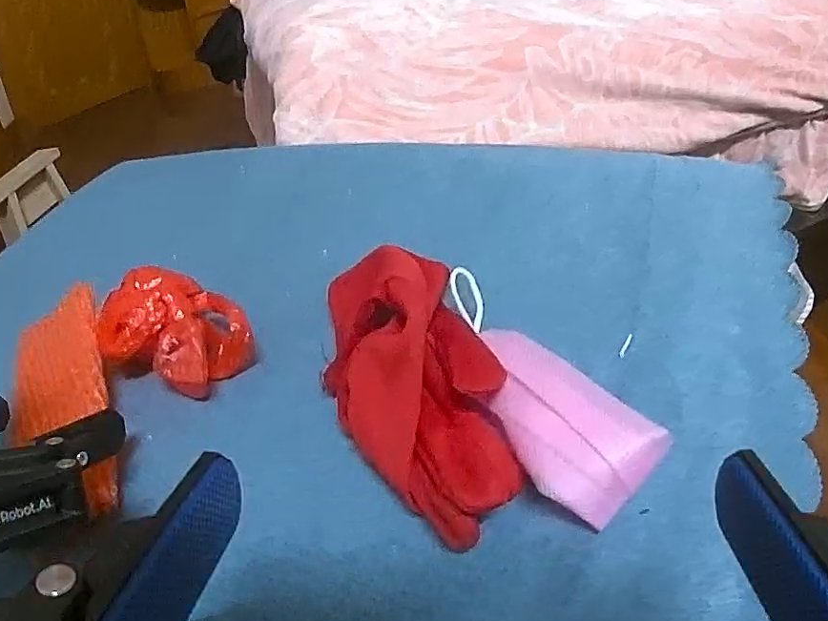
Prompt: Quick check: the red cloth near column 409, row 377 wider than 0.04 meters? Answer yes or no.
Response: Yes.

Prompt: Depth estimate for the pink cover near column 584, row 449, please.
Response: 0.18 meters.

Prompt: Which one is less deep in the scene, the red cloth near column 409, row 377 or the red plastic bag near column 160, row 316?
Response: The red cloth.

